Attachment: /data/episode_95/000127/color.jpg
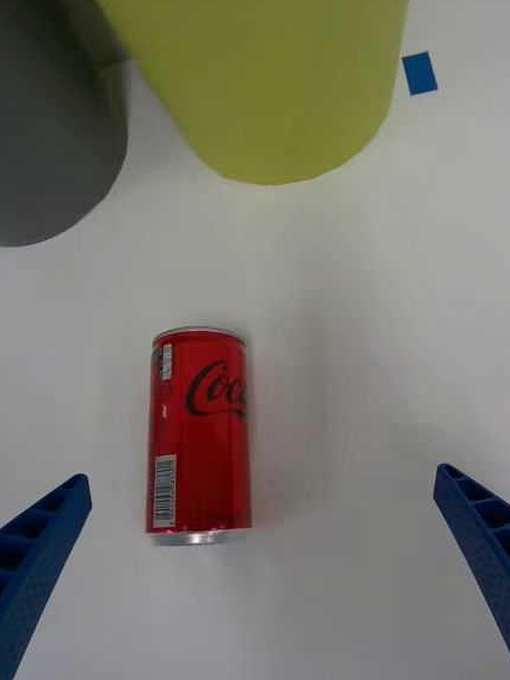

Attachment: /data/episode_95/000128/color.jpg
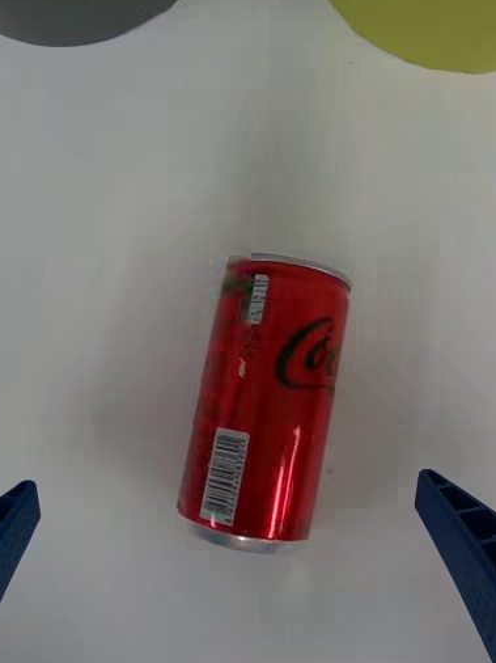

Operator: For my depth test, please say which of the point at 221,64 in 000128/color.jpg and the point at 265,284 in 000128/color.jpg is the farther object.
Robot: The point at 221,64 in 000128/color.jpg
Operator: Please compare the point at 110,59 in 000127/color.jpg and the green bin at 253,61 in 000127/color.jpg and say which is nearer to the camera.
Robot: The green bin at 253,61 in 000127/color.jpg
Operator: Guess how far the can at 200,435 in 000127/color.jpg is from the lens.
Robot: Around 22.3 cm
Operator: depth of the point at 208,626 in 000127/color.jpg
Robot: Around 23.8 cm
